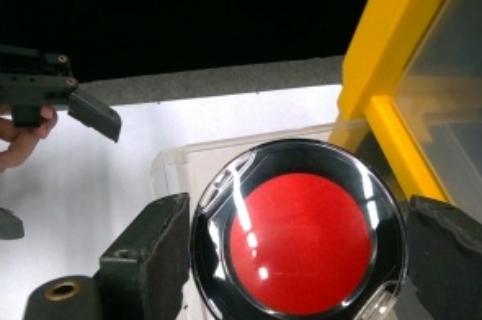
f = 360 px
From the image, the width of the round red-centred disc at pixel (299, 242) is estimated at 3.3 cm.
